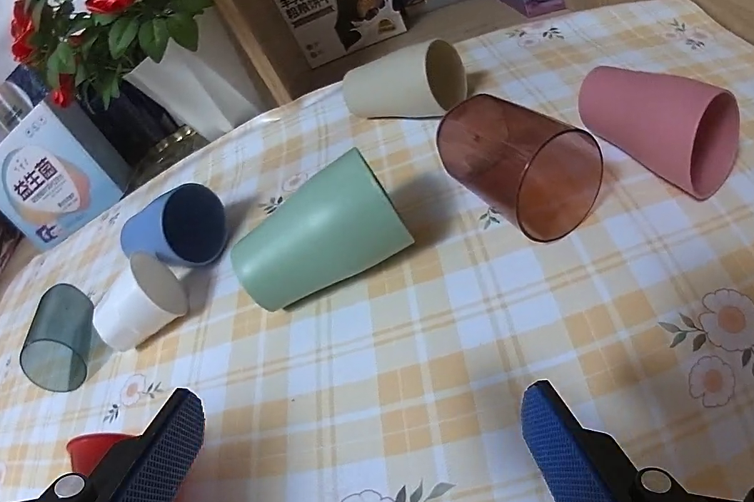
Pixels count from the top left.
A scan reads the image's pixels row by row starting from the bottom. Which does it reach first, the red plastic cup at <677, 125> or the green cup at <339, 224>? the green cup
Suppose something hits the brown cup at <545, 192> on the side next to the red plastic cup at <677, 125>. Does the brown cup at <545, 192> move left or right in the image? left
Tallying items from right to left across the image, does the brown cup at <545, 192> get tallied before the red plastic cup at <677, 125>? no
